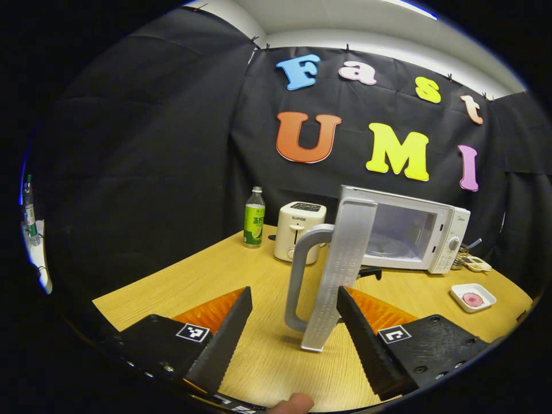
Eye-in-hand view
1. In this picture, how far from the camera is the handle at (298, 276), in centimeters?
17 cm
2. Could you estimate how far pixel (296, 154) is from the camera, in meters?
0.81 m
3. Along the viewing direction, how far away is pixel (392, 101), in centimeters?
68 cm
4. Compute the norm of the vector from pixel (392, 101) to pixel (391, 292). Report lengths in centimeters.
101 cm
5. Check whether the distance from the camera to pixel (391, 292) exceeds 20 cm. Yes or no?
yes
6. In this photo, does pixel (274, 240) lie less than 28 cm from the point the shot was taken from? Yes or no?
no
